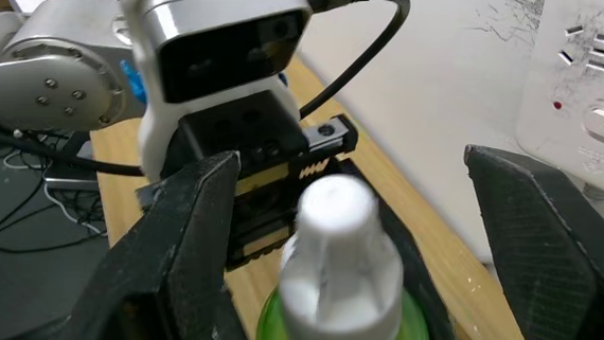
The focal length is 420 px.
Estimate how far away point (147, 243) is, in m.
0.066
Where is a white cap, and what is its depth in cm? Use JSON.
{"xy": [341, 279], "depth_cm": 8.1}
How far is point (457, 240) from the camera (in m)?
0.394
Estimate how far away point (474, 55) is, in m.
0.308
